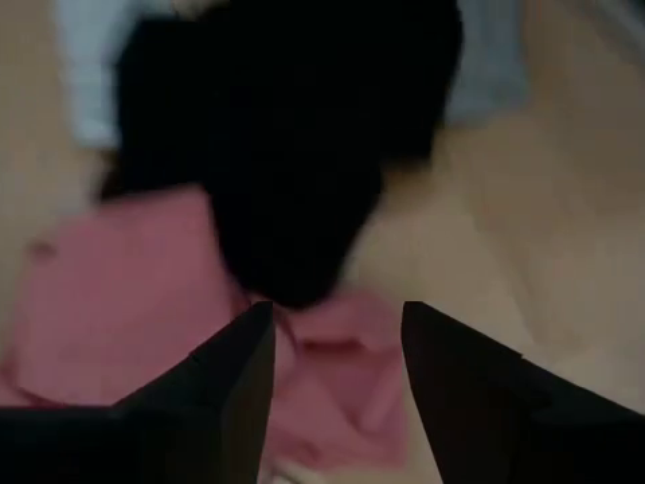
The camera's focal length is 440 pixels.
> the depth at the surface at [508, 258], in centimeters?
23.8
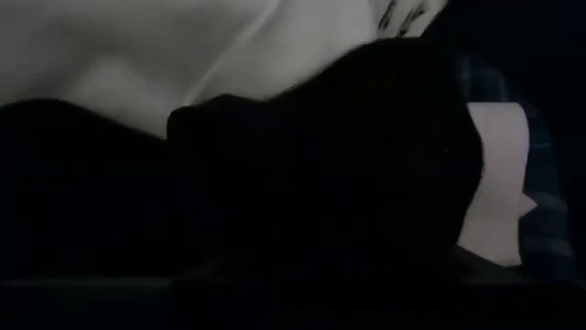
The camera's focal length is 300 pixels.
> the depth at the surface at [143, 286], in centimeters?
3.7
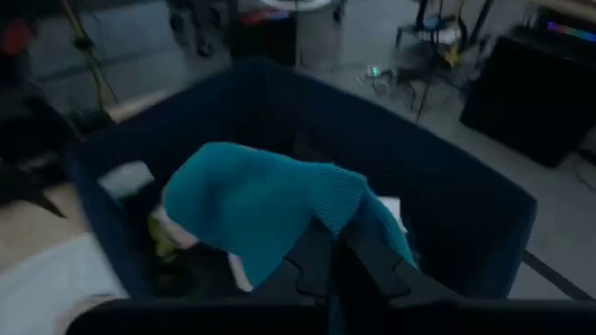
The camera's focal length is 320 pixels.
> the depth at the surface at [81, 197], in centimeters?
28.0
